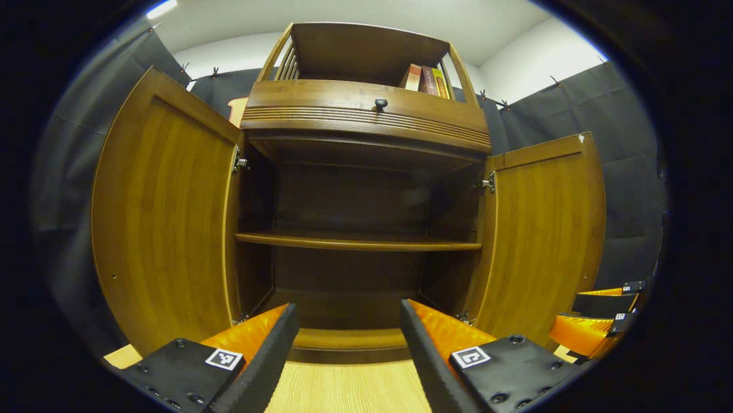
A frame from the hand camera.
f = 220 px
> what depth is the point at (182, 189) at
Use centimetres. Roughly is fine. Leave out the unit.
20
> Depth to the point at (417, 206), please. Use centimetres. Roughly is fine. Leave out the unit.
81
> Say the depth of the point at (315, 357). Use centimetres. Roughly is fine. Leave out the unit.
42
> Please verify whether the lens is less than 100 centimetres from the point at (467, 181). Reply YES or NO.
YES.
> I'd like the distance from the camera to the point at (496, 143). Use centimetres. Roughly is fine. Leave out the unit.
109
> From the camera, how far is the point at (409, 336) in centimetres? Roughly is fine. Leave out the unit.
11
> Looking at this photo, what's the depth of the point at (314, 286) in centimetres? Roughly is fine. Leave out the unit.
74
